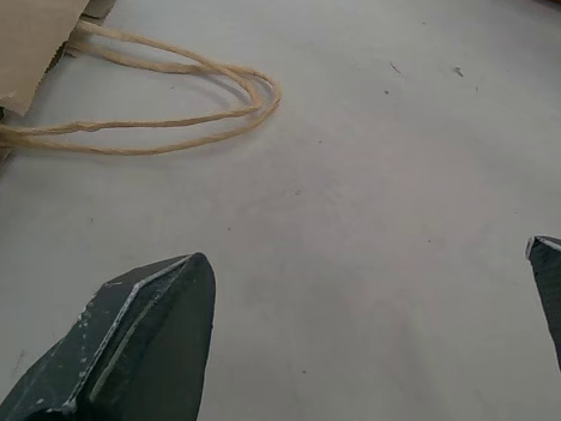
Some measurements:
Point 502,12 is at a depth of 0.296 meters.
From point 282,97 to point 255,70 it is 0.020 meters.
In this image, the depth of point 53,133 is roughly 0.180 meters.
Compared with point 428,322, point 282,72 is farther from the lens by 0.077 meters.
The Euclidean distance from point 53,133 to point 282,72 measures 0.102 meters.
